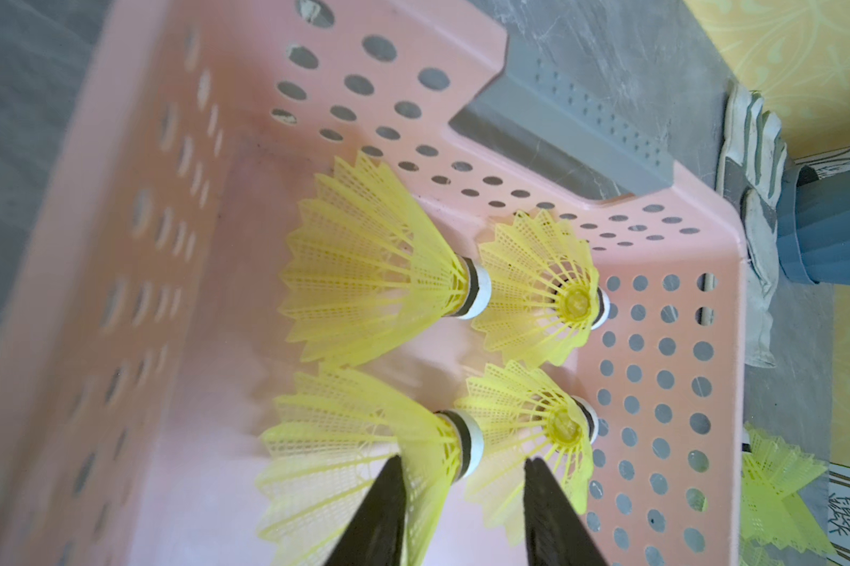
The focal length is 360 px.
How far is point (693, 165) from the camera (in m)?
0.31
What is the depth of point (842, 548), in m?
0.50
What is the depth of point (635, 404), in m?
0.18
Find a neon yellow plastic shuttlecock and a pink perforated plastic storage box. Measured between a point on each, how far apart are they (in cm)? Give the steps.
Neon yellow plastic shuttlecock: at (548, 306), depth ≈ 17.2 cm
Pink perforated plastic storage box: at (102, 500), depth ≈ 7.7 cm
Offset in the image plane ≈ 12.3 cm
Depth offset = 17.2 - 7.7 = 9.5 cm
Straight-line distance = √(offset in the image plane² + depth offset²) = √(12.3² + 9.5²) = 15.5 cm
